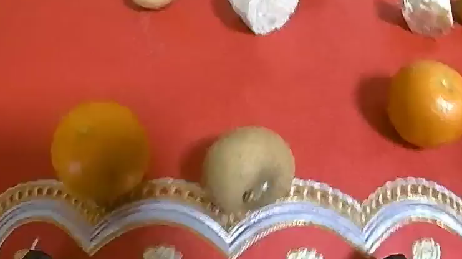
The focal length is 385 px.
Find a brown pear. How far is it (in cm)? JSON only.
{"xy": [249, 165], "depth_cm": 10.8}
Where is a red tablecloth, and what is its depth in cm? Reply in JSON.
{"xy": [282, 72], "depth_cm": 15.8}
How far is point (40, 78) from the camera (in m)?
0.157
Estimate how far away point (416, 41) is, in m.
0.173
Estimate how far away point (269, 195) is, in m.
0.110
